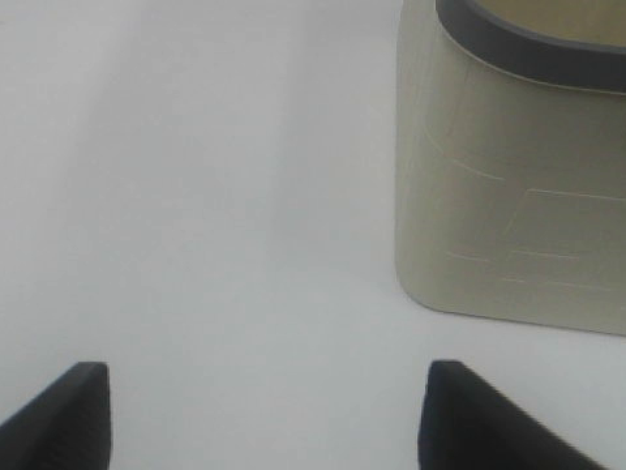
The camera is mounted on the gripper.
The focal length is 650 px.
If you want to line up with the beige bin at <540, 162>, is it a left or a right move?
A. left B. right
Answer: B
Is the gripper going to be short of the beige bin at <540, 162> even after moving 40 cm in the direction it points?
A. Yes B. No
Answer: B
